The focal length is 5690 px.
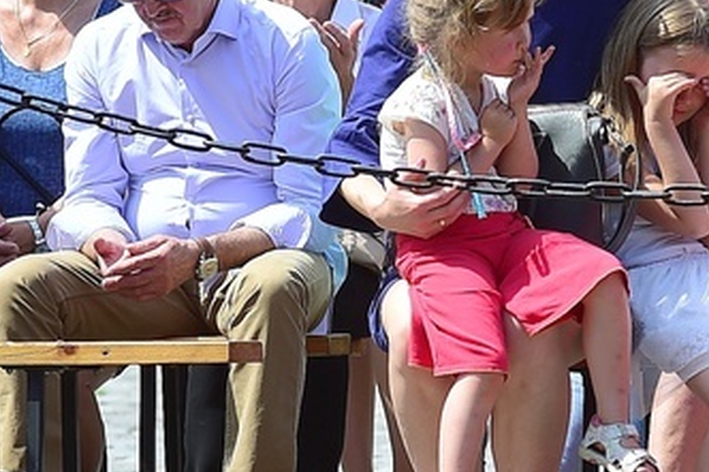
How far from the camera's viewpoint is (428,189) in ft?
44.0

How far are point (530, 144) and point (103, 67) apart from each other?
81.0 inches

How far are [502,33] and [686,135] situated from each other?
763mm

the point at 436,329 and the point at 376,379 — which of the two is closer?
the point at 436,329

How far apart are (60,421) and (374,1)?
2529mm

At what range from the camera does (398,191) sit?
44.3ft

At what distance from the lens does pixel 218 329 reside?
14.8 metres

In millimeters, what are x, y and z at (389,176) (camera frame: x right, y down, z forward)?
(81, -137, 13047)

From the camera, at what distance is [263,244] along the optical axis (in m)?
15.0

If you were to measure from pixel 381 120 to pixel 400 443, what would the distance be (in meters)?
2.71

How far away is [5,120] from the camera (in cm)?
1645

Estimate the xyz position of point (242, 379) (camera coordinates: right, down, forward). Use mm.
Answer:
(-285, 364, 14466)

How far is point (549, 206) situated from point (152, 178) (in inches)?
61.0

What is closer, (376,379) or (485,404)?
(485,404)

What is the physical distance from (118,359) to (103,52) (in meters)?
1.70

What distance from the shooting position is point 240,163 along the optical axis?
50.2 feet

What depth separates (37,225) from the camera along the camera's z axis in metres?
16.1

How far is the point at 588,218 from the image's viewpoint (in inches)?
555

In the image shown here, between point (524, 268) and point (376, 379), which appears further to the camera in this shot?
point (376, 379)

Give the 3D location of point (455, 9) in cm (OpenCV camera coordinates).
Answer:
(24, -54, 1359)

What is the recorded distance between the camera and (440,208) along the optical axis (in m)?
13.5
